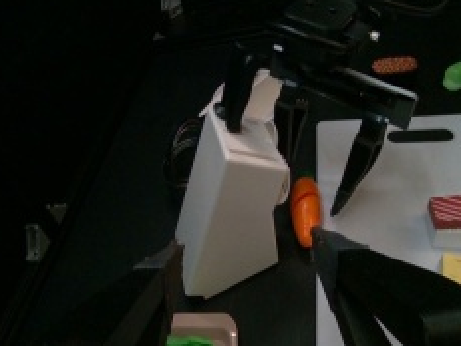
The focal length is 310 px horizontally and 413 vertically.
49 mm: is the carrot near (305,199) wider than that?
Answer:
nope
Say the depth of the carrot near (305,199). Use mm.
Answer:
363 mm
